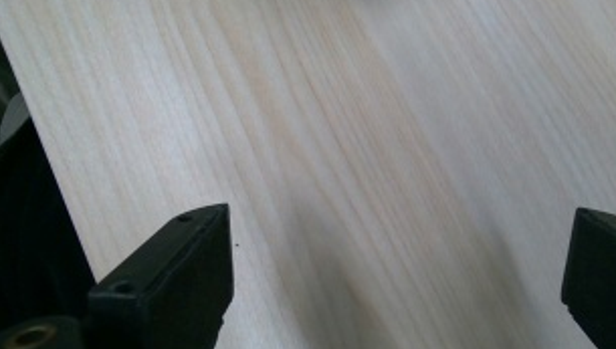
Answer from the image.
Input: What depth does the camera see the surface at [614, 277] at (mm)?
Output: The surface at [614, 277] sits about 72 mm away.
Input: What depth does the camera see the surface at [372, 67] at (mm)?
Output: The surface at [372, 67] sits about 134 mm away.
Input: What depth does the camera see the surface at [419, 188] at (mm)?
Output: The surface at [419, 188] sits about 125 mm away.
Input: What depth does the camera see the surface at [13, 120] at (mm)?
Output: The surface at [13, 120] sits about 264 mm away.
Input: What depth does the camera see the surface at [253, 275] at (mm)?
Output: The surface at [253, 275] sits about 129 mm away.
Input: What depth does the camera see the surface at [362, 41] at (mm)?
Output: The surface at [362, 41] sits about 136 mm away.
Input: quick q: the surface at [461, 321] under 80 mm from the cam?
Output: no
Input: How long would a straight line from the surface at [253, 275] to the surface at [419, 188] be (mm)?
Output: Around 54 mm.
